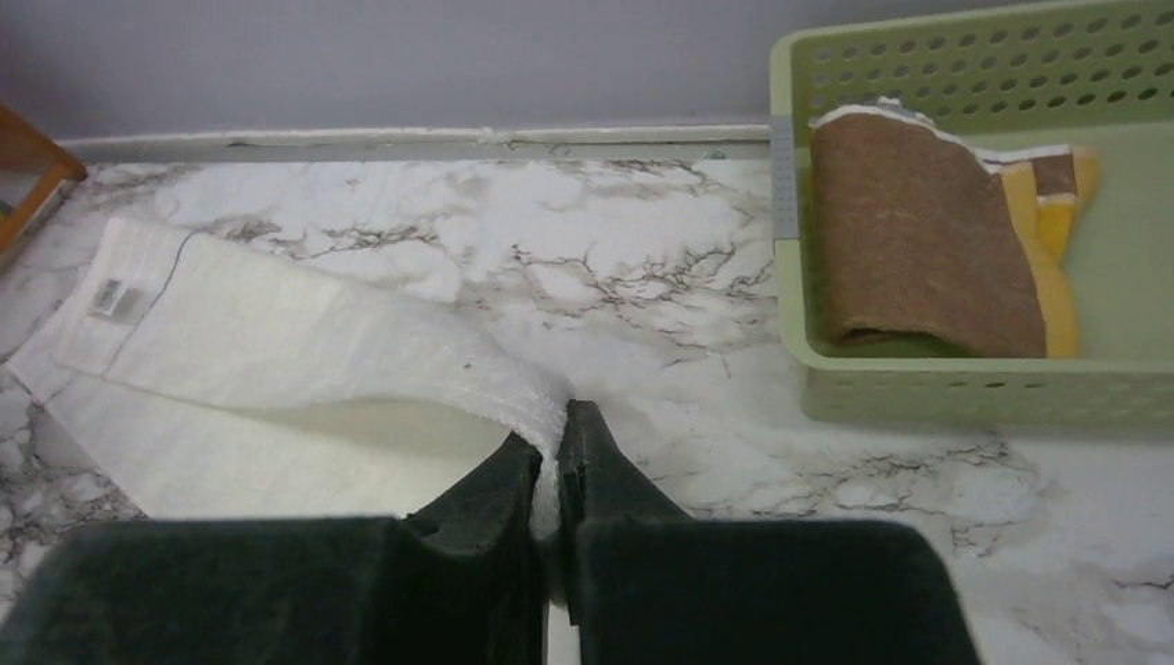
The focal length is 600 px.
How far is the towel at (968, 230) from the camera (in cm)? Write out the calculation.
Physical span ≈ 12.7 cm
Edges: (817, 217), (1068, 240)
Span in pixels = √((1068 - 817)² + (240 - 217)²) = 252 px
Distance from the camera = focal length · physical span / span in pixels = 600 · 12.7 / 252 = 30.2 cm
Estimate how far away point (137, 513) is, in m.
0.380
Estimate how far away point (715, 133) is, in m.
0.420
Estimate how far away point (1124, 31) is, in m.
0.303
